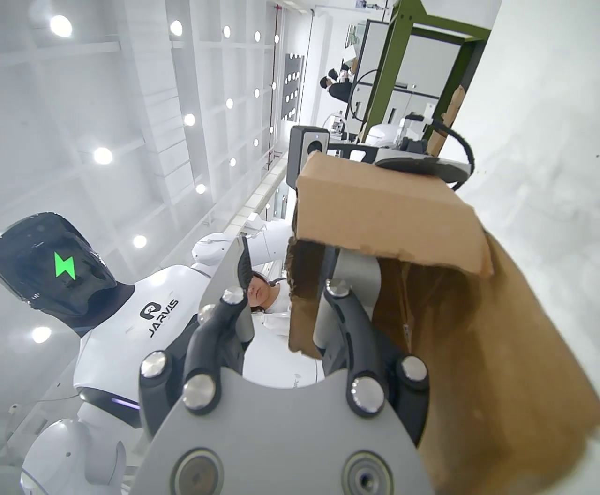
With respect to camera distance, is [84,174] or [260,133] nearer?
[84,174]

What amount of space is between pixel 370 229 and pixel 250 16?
22.317ft

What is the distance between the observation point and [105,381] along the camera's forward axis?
1.048 feet

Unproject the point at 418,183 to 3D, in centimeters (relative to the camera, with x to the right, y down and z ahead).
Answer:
(7.0, -2.9, 12.0)

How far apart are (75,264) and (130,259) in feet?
14.48

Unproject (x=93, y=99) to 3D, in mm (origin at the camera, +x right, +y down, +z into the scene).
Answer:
(-2912, -2017, 3046)

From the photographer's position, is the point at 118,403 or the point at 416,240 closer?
the point at 416,240

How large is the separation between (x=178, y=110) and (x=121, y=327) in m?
4.88

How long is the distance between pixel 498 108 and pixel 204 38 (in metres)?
5.33

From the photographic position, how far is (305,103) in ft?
20.20

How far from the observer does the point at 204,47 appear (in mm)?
3957

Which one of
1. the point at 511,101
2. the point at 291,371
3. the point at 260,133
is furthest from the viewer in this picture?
the point at 260,133

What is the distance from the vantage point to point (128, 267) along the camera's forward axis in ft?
13.13

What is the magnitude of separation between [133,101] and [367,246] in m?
4.89

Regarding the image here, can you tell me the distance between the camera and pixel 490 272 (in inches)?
3.29

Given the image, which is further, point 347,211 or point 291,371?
point 291,371

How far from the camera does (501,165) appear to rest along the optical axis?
1.017ft

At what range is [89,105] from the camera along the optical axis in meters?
3.03

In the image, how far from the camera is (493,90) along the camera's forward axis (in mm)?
348

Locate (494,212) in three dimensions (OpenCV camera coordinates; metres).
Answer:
(0.301, -0.036, 0.311)

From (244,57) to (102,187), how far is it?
4141 mm

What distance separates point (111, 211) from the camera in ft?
11.84

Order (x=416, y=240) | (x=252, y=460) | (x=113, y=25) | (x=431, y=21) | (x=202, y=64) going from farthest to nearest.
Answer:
(x=202, y=64)
(x=113, y=25)
(x=431, y=21)
(x=416, y=240)
(x=252, y=460)
